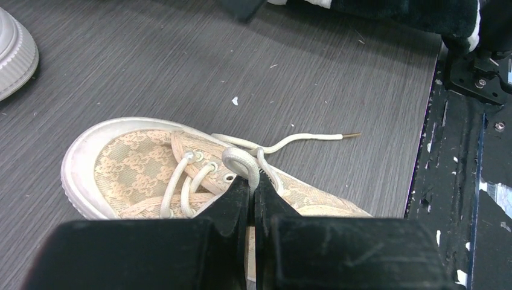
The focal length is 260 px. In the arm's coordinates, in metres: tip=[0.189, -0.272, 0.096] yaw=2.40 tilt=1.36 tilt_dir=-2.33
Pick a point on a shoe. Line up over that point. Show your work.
Shoe: at (148, 169)
Where the gripper would land: (243, 212)
Offset right in the picture ≈ -0.072 m
Offset up in the picture ≈ 0.019 m
Picture right, in the arm's axes = (cos(yaw), sin(yaw)) = (cos(2.40), sin(2.40)) = (-0.737, 0.675)
Picture up, in the arm's axes = (-sin(yaw), cos(yaw)) = (-0.675, -0.737)
Move = offset right × picture right + offset up × picture up = -0.072 × (-0.737, 0.675) + 0.019 × (-0.675, -0.737) = (0.040, -0.063) m
Goal = tip + move = (0.189, -0.272) + (0.040, -0.063) = (0.229, -0.335) m
Length of the move = √(0.040² + (-0.063)²) = 0.075 m
Already lined up (within 0.02 m)? 0.075 ≥ 0.02, so no
